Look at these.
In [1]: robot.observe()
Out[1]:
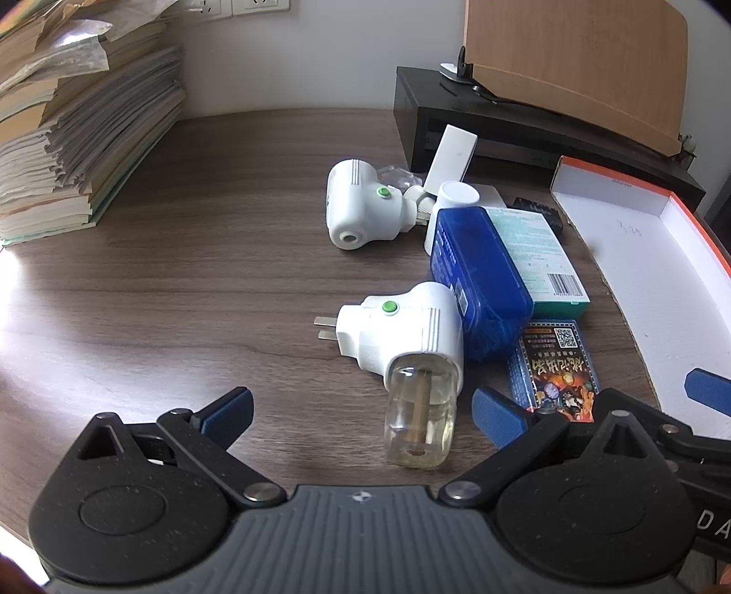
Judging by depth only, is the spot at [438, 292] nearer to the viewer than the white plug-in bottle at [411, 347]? No.
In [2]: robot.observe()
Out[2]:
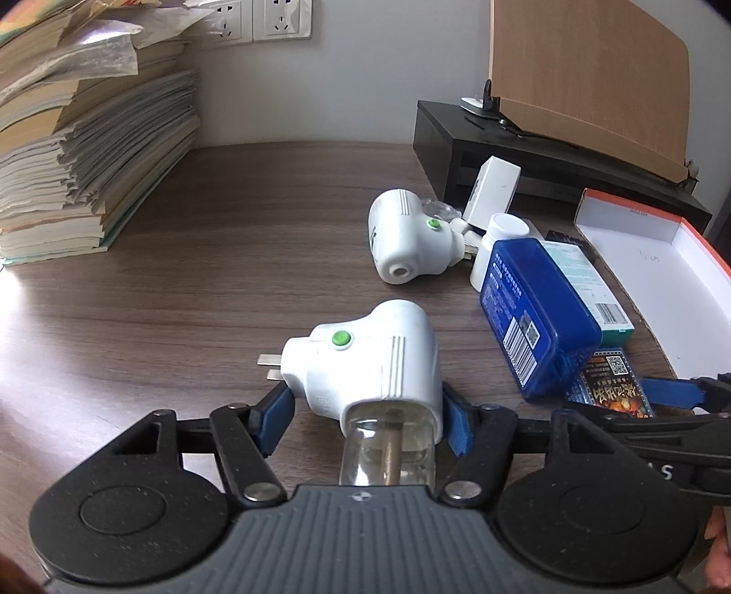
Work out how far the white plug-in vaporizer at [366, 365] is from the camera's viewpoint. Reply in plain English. The distance between the lens and the white plug-in vaporizer at [366, 365] is 11.5 cm.
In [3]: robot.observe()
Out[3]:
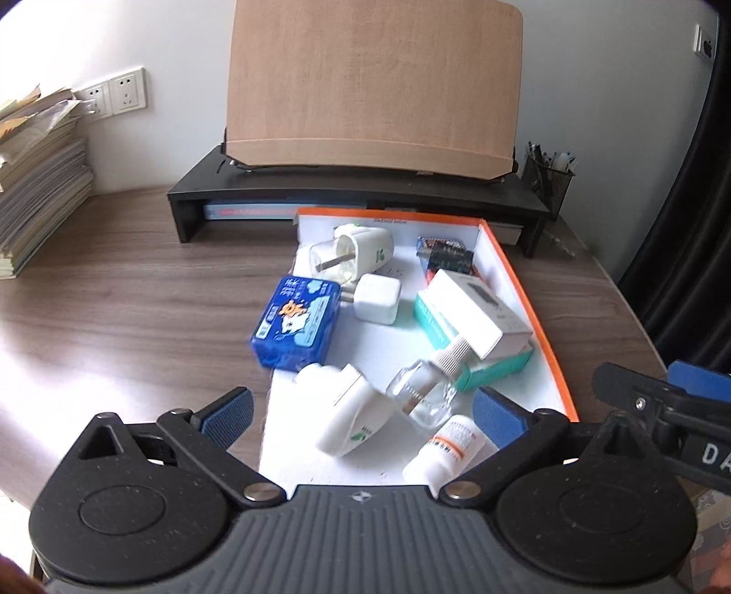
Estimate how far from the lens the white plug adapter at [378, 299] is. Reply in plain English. The distance from the camera to the white plug adapter at [378, 299] is 30.8 cm.
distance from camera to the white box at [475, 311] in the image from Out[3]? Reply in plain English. The range from the camera to the white box at [475, 311] in the image from Out[3] is 23.5 cm.
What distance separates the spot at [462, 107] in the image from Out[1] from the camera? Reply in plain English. The spot at [462, 107] in the image from Out[1] sits 28.5 cm from the camera.
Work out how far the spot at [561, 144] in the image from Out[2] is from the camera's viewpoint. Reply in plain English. From the lens, the spot at [561, 144] in the image from Out[2] is about 33.1 cm away.
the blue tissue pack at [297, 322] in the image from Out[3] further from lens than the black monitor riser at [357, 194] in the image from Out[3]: No.
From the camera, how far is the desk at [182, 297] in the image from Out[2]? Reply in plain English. The depth at the desk at [182, 297] in the image from Out[2] is 22.6 cm.
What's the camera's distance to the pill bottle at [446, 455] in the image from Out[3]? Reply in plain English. The depth at the pill bottle at [446, 455] in the image from Out[3] is 20.1 cm.
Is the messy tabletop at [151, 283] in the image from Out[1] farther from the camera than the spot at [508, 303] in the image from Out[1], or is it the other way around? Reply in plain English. Between the messy tabletop at [151, 283] in the image from Out[1] and the spot at [508, 303] in the image from Out[1], the more distant from the lens is the messy tabletop at [151, 283] in the image from Out[1].
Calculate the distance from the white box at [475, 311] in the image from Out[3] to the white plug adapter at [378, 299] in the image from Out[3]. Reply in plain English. The distance from the white box at [475, 311] in the image from Out[3] to the white plug adapter at [378, 299] in the image from Out[3] is 10.0 cm.
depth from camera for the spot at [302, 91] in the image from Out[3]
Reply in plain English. The spot at [302, 91] in the image from Out[3] is at a depth of 35.9 cm.
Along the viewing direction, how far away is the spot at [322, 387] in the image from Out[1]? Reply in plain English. The picture puts the spot at [322, 387] in the image from Out[1] at a depth of 18.9 cm.
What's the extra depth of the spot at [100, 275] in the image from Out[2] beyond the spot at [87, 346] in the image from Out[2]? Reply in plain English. Subtracting the depth of the spot at [87, 346] in the image from Out[2] from that of the spot at [100, 275] in the image from Out[2] gives 5.2 cm.
